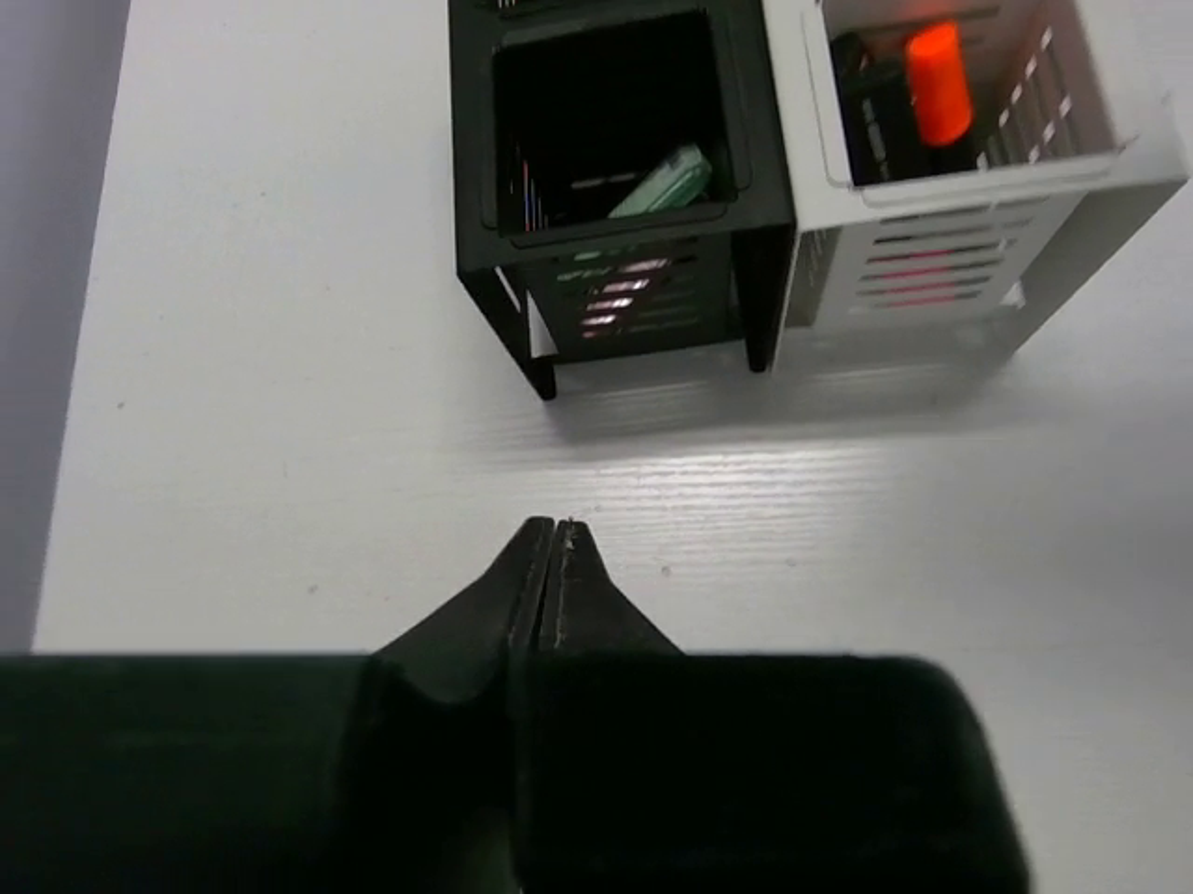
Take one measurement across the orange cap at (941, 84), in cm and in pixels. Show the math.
Physical span ≈ 1.8 cm
Opposite edges: (911, 90), (966, 80)
Apparent span = √((966 − 911)² + (90 − 80)²) = 56 px
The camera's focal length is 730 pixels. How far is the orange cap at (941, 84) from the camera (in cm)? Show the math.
Depth = focal length × physical span / apparent span = 730 × 1.8 / 56 = 23.5 cm
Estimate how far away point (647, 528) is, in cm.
33.4
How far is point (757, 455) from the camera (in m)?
0.33
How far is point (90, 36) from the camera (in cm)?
48.6
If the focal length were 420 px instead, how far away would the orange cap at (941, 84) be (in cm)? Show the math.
Depth = focal length × physical span / apparent span = 420 × 1.8 / 56 = 13.5 cm
